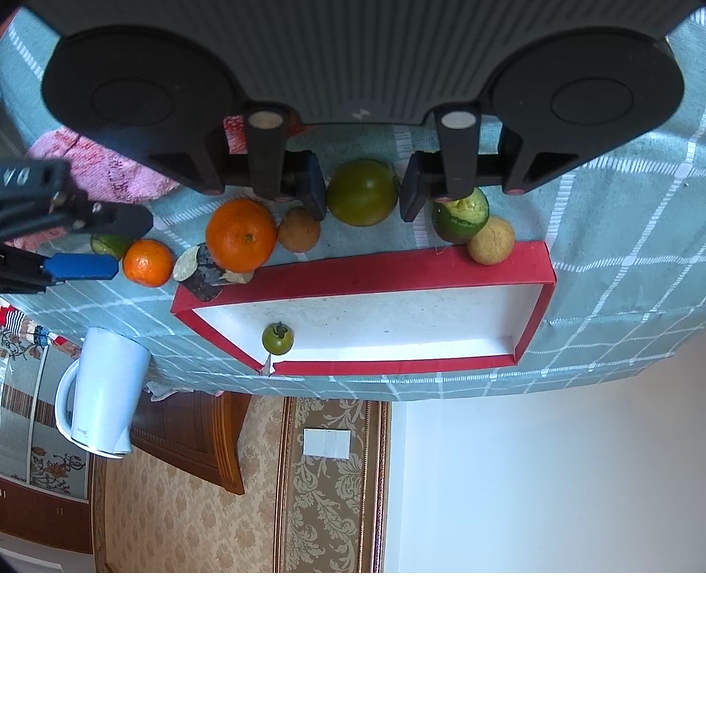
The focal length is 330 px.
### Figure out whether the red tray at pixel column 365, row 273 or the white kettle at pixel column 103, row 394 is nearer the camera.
red tray

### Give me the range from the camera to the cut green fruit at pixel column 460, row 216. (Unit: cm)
15.3

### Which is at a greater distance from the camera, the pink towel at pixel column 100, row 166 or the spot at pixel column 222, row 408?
spot at pixel column 222, row 408

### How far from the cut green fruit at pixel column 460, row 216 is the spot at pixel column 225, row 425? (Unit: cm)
119.5

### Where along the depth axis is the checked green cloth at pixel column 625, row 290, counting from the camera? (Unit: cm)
24.0

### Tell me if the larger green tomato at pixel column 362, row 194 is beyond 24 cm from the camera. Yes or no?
No

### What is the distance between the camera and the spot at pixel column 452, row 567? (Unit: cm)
63.8

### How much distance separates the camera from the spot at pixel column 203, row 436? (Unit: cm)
114.1

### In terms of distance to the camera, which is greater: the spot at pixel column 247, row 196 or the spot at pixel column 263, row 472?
spot at pixel column 263, row 472

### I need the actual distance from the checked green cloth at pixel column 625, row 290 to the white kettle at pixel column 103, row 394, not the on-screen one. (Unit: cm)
75.2

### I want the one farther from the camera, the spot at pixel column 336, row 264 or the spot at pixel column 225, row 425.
spot at pixel column 225, row 425

